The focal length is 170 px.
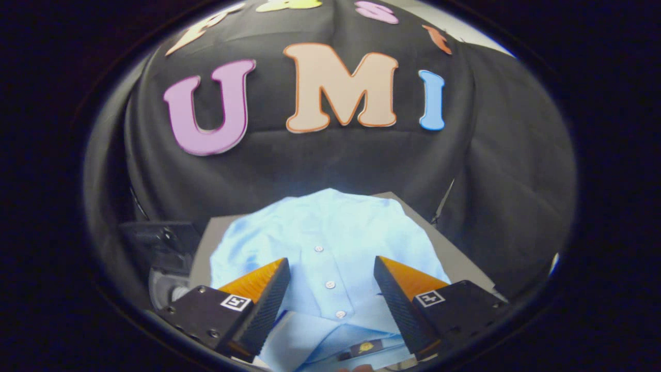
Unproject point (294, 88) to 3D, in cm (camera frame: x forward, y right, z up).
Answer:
(31.2, -9.6, 27.8)

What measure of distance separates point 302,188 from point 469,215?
2.824ft

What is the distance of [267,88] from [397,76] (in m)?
0.363

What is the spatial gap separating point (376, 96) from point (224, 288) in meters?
0.513

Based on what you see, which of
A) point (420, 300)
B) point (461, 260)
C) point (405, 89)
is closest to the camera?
point (420, 300)

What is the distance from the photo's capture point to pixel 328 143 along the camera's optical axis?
42.9 cm

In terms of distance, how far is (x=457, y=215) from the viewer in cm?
76.8

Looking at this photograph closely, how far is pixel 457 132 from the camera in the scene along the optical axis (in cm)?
52.2

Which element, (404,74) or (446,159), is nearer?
(404,74)

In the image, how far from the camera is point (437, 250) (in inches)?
7.16

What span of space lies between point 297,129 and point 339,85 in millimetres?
166

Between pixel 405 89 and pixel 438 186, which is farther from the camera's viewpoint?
pixel 438 186

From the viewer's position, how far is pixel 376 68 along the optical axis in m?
0.328

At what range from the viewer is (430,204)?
711 millimetres

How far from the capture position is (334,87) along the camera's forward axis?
1.100ft

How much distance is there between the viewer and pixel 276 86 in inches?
11.68

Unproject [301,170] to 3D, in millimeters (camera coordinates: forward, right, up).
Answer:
(457, -93, 69)

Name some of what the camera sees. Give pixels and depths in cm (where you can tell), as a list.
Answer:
- folded light-blue shirt [331, 243]
- grey counter [454, 258]: 16.5 cm
